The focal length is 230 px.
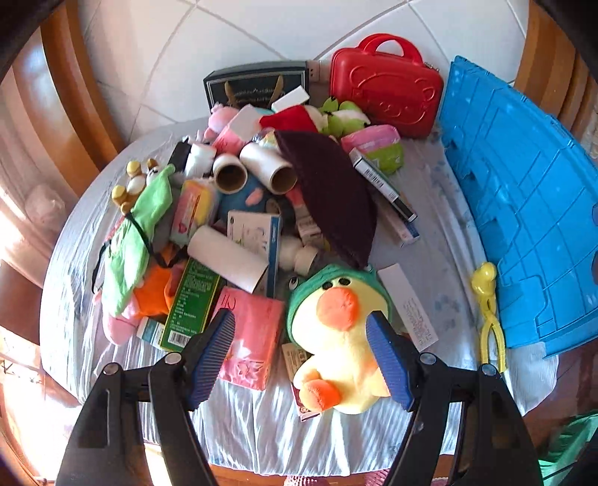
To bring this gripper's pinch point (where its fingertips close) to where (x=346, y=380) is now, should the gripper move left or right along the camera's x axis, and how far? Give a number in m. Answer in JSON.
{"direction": "right", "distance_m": 0.049}

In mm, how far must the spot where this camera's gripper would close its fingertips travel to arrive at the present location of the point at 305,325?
125

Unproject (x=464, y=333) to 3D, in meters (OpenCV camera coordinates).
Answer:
(0.268, 0.132, 0.282)

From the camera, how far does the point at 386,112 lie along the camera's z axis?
0.479 metres

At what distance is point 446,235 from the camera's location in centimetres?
37.3

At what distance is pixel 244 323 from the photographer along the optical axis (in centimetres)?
25.5

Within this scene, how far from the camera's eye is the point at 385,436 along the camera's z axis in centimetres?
21.8

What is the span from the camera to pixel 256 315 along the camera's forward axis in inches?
10.25

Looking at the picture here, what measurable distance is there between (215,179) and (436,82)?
1.859 ft

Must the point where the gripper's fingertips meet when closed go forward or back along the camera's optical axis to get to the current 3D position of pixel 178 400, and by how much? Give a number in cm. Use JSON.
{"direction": "back", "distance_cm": 7.9}

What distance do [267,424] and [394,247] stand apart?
33.1 centimetres

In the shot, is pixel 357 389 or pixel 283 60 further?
pixel 283 60

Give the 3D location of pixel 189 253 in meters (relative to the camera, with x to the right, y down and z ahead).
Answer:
(-0.138, 0.003, 0.266)

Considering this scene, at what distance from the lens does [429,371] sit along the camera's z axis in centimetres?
6.4

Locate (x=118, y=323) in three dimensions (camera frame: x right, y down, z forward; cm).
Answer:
(-26.4, 10.5, 24.5)

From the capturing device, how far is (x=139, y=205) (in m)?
0.224

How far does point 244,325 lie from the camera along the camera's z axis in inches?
10.04

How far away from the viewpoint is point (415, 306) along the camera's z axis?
12.00 inches

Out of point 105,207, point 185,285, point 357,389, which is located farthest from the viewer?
point 105,207

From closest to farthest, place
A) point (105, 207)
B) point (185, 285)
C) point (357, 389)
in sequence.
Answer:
point (357, 389) < point (185, 285) < point (105, 207)

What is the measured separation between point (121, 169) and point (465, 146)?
90.5 centimetres

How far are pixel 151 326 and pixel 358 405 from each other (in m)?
0.288

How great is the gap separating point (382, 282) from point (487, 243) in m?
0.238

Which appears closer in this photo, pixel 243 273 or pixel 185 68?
pixel 243 273

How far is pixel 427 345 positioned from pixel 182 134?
809 mm

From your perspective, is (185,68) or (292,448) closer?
(292,448)

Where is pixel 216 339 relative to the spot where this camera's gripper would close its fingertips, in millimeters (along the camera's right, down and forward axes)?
(-36, 3, -41)
